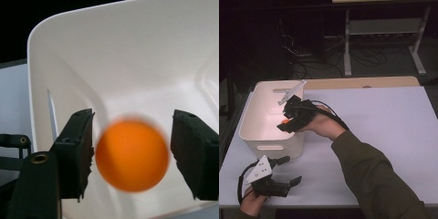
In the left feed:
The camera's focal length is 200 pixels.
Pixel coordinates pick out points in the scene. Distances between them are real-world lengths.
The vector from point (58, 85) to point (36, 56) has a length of 49 mm.
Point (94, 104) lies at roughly 290 mm from the camera.
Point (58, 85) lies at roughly 217 mm from the camera.
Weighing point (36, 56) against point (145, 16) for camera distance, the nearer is point (36, 56).
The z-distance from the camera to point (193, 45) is 261 mm.
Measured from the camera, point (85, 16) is 188 mm away.
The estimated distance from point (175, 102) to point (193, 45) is 84 mm.
